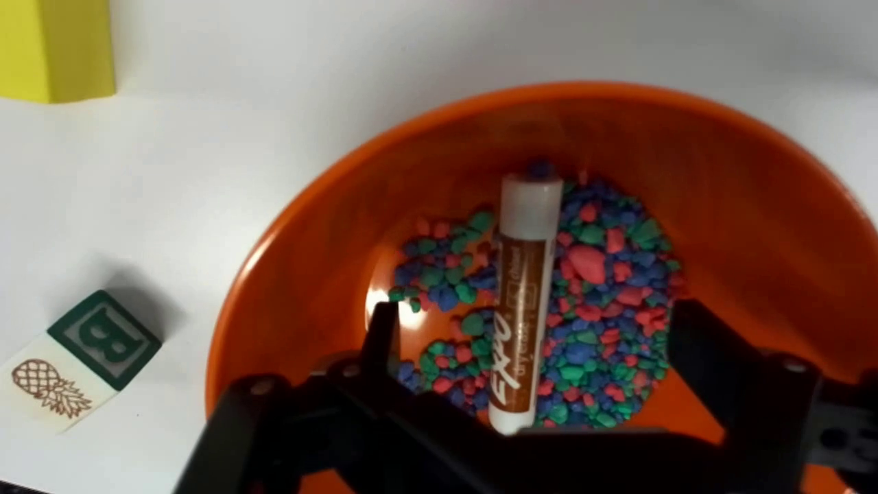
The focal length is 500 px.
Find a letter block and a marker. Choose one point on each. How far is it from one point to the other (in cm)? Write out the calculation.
Letter block: at (80, 363), depth ≈ 16.1 cm
Marker: at (522, 302), depth ≈ 16.0 cm
Gap in the image plane ≈ 14.3 cm
Depth gap = 16.1 - 16.0 = 0.1 cm
Distance = sqrt(gap in the image plane^2 + depth gap^2) = sqrt(14.3^2 + 0.1^2) = 14.3 cm
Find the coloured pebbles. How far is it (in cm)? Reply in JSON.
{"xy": [603, 323], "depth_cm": 18.4}
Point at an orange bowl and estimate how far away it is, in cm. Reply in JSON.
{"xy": [720, 172], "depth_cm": 11.7}
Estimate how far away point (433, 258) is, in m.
0.18
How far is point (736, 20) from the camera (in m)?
0.15
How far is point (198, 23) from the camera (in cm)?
15.0
